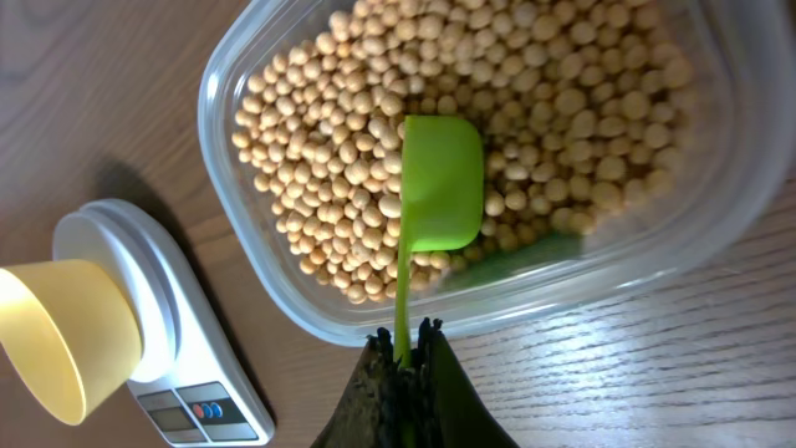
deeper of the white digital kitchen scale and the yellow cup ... The white digital kitchen scale
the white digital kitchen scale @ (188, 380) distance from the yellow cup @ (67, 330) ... 3.8 inches
